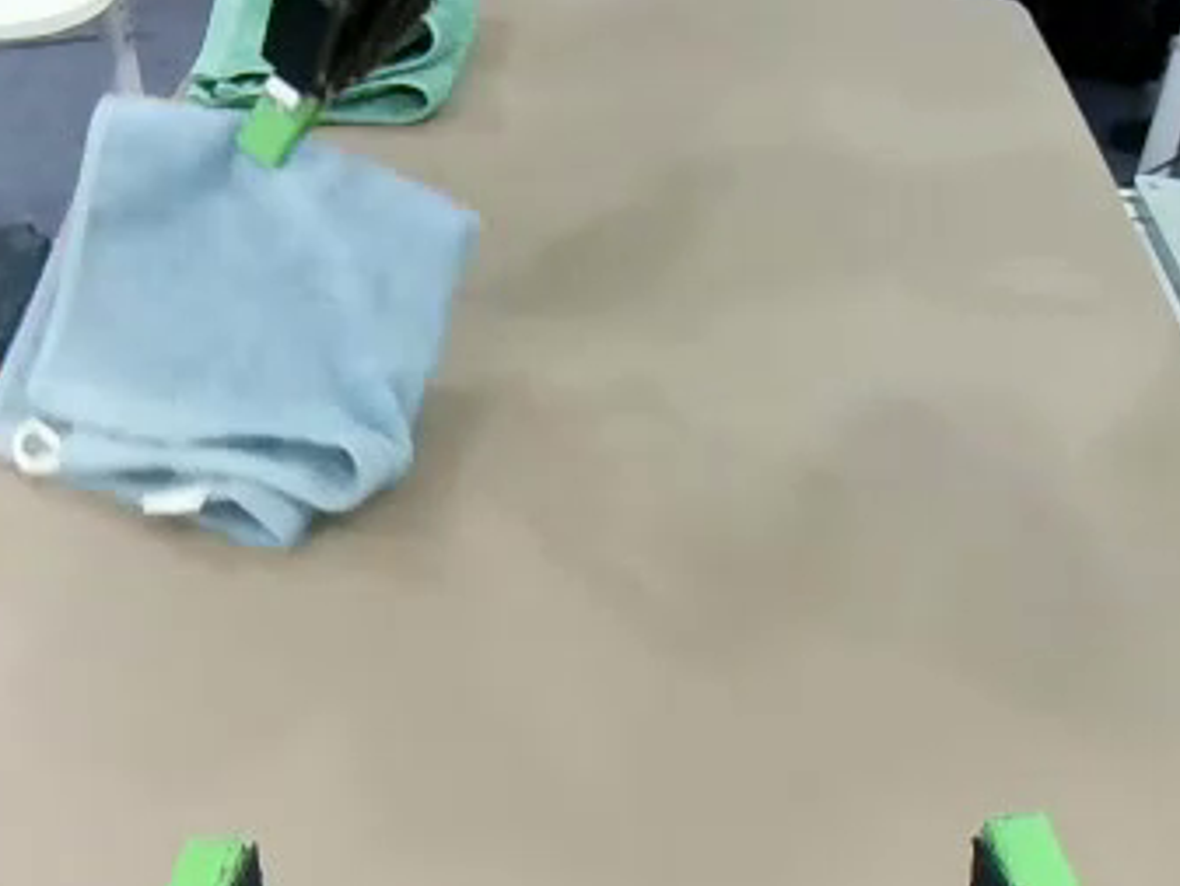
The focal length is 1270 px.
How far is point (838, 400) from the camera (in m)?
0.57
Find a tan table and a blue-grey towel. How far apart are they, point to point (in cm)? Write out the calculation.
Tan table: pixel (793, 530), depth ≈ 52.0 cm
Blue-grey towel: pixel (236, 320), depth ≈ 52.5 cm
Gap across the image ≈ 25.2 cm
Depth gap = 52.5 - 52.0 = 0.5 cm
Total distance = sqrt(gap across the image^2 + depth gap^2) = sqrt(25.2^2 + 0.5^2) = 25.2 cm
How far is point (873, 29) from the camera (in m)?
0.85
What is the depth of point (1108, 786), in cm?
43.7
